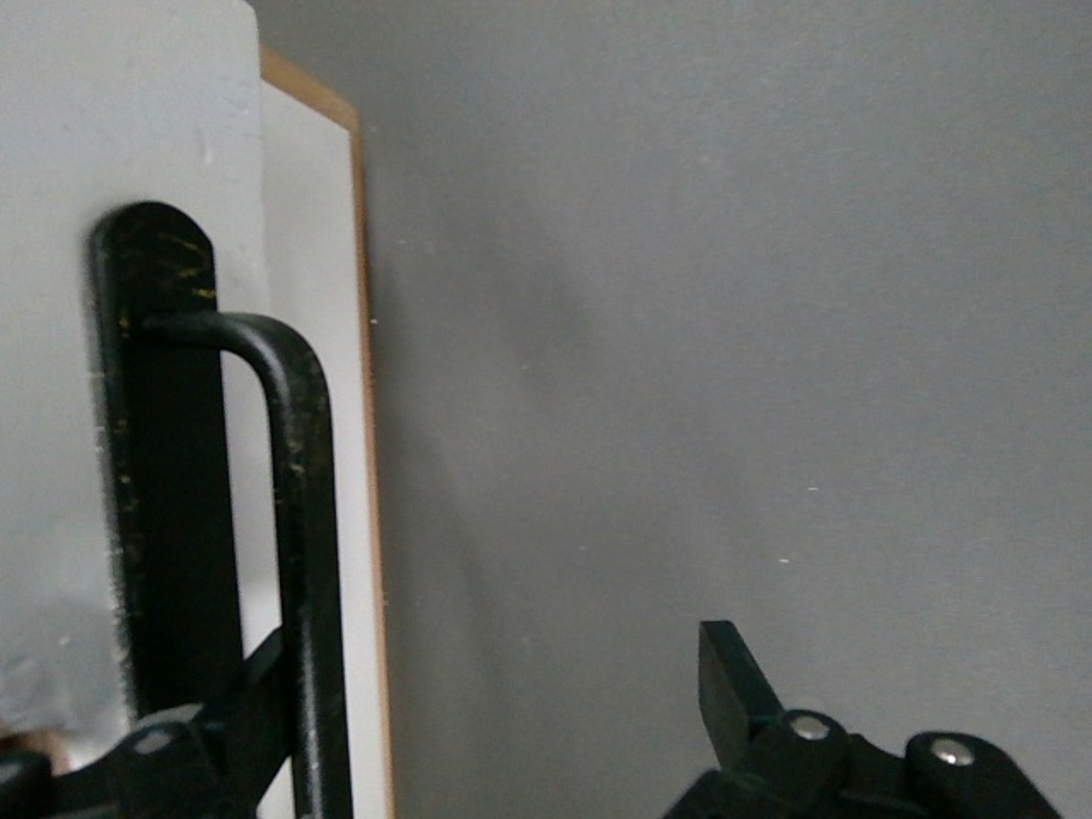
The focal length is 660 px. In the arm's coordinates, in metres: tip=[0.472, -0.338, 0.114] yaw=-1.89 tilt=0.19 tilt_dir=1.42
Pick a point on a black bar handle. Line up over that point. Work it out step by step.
Black bar handle: at (299, 545)
Spot straight below the gripper: (580, 527)
Offset right in the picture ≈ -0.027 m
Offset up in the picture ≈ 0.045 m (measured in the arm's xy plane; from this camera angle, the point appears below the landing spot)
Picture right, in the arm's axes = (cos(yaw), sin(yaw)) = (cos(-1.89), sin(-1.89)) = (-0.314, -0.949)
Picture up, in the arm's axes = (-sin(yaw), cos(yaw)) = (0.949, -0.314)
Move = offset right × picture right + offset up × picture up = -0.027 × (-0.314, -0.949) + 0.045 × (0.949, -0.314) = (0.051, 0.011) m
Goal = tip + move = (0.472, -0.338) + (0.051, 0.011) = (0.523, -0.327) m
Length of the move = √(0.051² + 0.011²) = 0.052 m
Lined up before the move (within 0.02 m)? 0.052 ≥ 0.02, so no
